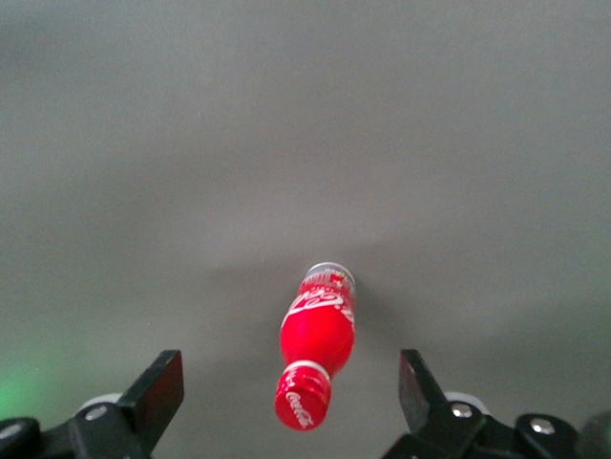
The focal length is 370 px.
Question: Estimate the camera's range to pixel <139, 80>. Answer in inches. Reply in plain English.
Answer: Along the camera's viewing axis, pixel <139, 80> is 13.6 in out.

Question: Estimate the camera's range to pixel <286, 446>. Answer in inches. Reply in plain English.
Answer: Along the camera's viewing axis, pixel <286, 446> is 15.6 in out.

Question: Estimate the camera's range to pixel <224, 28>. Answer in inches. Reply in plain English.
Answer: Along the camera's viewing axis, pixel <224, 28> is 13.0 in out.

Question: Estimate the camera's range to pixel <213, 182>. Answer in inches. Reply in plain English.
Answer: Along the camera's viewing axis, pixel <213, 182> is 14.0 in out.

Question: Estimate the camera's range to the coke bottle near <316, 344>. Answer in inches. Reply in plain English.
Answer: Along the camera's viewing axis, the coke bottle near <316, 344> is 8.3 in out.

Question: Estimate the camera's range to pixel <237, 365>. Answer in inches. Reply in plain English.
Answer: Along the camera's viewing axis, pixel <237, 365> is 15.2 in out.

